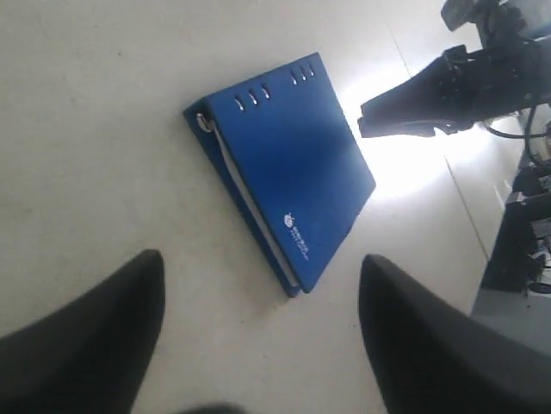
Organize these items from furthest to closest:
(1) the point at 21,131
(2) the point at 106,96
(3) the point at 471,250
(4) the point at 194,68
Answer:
(3) the point at 471,250
(4) the point at 194,68
(2) the point at 106,96
(1) the point at 21,131

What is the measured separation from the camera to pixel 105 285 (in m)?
0.091

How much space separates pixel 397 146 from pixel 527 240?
0.678 meters

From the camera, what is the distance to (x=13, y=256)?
0.179 m

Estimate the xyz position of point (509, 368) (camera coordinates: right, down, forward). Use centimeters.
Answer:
(3.6, 2.7, 6.5)

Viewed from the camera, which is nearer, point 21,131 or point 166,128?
point 21,131

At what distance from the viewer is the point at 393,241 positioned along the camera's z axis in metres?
0.453

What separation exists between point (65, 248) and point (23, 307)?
0.030 m

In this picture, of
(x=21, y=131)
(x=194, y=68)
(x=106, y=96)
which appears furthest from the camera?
(x=194, y=68)

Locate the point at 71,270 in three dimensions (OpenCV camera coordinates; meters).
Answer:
(-0.093, 0.038, 0.196)

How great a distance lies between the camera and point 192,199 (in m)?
0.264

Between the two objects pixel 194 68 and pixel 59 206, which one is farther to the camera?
pixel 194 68

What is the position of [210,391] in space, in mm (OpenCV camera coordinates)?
(-34, 107, 226)

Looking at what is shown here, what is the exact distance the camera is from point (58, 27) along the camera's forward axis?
0.234 metres

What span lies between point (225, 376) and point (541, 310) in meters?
1.180

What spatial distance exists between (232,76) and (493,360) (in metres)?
0.301

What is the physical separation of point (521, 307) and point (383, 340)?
1.260 metres

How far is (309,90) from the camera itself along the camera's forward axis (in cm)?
37.1

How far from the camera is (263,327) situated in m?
0.270

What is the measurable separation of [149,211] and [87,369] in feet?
0.577

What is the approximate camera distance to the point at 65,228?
7.84 inches

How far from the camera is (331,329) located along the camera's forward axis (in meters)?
0.323
